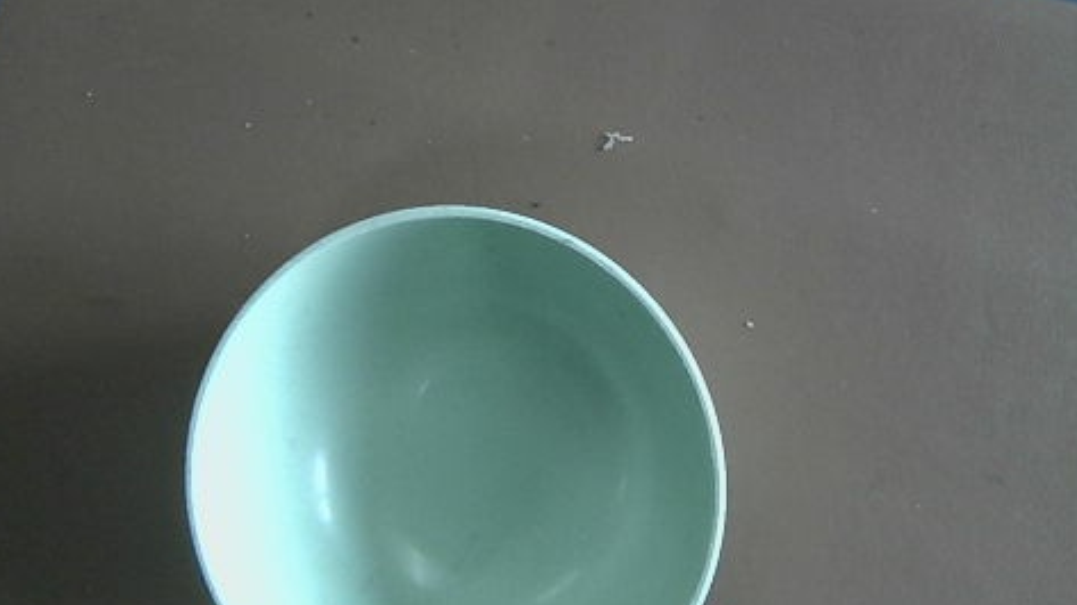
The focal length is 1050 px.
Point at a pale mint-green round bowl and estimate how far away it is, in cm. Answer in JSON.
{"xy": [458, 453], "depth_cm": 30.2}
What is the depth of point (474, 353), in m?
0.30
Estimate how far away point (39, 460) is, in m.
0.33
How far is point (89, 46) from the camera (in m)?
0.33
